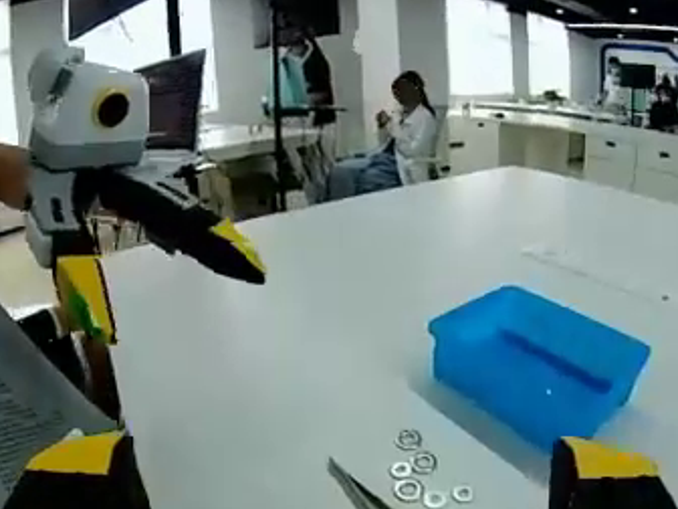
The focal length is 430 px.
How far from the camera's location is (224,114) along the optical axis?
4135 millimetres

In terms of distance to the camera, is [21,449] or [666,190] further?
[666,190]

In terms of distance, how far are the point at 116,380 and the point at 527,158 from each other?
3457mm

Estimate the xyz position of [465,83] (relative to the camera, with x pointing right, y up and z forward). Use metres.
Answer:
(1.555, 2.112, 4.832)

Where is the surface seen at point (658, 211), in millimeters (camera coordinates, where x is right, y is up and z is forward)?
(740, 99, 785)

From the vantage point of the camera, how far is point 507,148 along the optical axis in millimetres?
3144

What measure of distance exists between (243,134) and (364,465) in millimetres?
2628

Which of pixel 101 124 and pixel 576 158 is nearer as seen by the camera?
pixel 101 124

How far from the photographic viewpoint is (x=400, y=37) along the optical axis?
3.875m

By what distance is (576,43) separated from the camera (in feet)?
16.590

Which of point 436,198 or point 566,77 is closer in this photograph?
point 436,198

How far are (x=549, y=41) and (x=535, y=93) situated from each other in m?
0.921

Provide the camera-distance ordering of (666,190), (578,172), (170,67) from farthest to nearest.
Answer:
(578,172) → (666,190) → (170,67)

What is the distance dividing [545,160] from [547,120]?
34.2cm

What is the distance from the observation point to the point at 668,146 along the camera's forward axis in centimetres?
193.6

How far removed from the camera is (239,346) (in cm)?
43.1

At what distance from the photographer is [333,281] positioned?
567 mm

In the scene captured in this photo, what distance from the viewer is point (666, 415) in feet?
0.881

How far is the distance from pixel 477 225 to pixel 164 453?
63.0 cm

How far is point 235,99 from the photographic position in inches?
162.41

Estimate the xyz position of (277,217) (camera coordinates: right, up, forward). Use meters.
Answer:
(-0.126, 0.076, 0.864)

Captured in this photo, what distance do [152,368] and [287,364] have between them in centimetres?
14.1

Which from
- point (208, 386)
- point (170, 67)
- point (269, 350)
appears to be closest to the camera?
point (208, 386)
